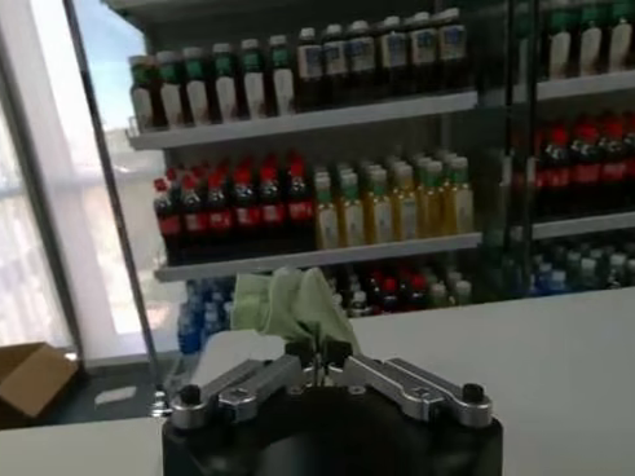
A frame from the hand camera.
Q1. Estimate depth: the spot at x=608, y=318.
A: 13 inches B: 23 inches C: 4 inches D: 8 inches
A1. B

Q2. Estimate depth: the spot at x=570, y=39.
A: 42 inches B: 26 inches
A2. A

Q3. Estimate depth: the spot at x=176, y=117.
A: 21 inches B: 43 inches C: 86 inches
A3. B

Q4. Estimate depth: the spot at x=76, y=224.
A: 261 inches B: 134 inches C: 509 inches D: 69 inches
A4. D

